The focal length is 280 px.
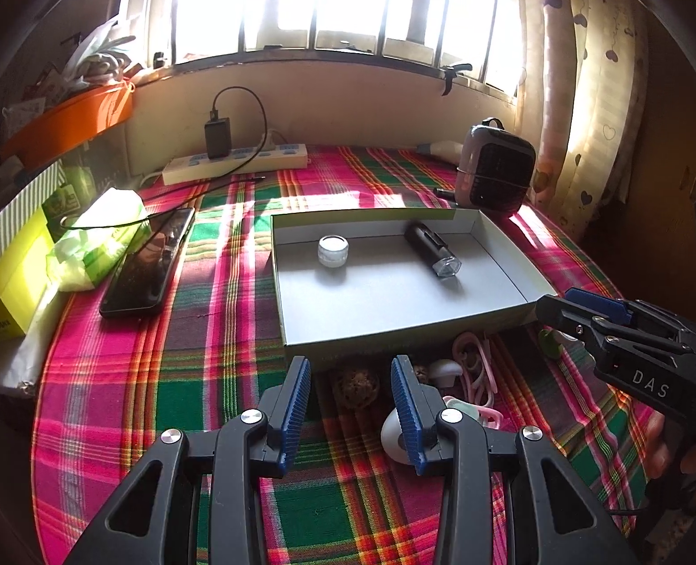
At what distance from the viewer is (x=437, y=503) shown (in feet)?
0.38

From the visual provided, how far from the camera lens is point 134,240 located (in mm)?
250

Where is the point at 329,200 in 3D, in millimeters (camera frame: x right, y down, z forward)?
(-24, -106, 345)

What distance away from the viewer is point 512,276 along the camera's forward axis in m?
0.26

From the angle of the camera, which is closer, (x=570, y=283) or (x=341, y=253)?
(x=341, y=253)

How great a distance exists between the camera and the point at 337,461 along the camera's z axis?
0.437ft

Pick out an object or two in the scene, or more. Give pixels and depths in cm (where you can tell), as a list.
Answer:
- shallow grey cardboard box lid (395, 297): 22.9 cm
- brown wrinkled walnut (356, 387): 14.3 cm
- black flat phone (147, 265): 22.6 cm
- small clear round jar (334, 251)

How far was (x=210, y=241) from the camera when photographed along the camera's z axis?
0.27 m

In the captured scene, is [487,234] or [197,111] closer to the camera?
[487,234]

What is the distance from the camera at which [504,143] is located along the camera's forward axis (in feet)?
0.96

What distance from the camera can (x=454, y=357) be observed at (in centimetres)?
17.9

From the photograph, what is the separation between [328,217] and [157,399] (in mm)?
218

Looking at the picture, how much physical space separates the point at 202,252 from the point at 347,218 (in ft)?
0.50

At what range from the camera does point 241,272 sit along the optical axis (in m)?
0.24

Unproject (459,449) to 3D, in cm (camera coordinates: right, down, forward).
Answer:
(3.0, 4.5, 6.0)

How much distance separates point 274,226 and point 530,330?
0.869 feet

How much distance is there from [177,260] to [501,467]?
0.969 feet

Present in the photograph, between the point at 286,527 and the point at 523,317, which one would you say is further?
the point at 523,317
